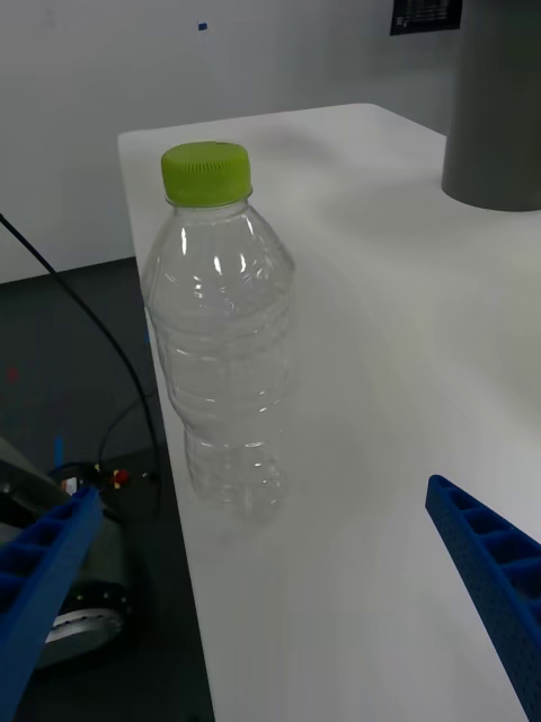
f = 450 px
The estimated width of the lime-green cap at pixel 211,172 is 0.030 m.
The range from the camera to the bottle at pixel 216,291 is 0.161 m.
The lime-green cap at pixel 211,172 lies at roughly 0.145 m from the camera.
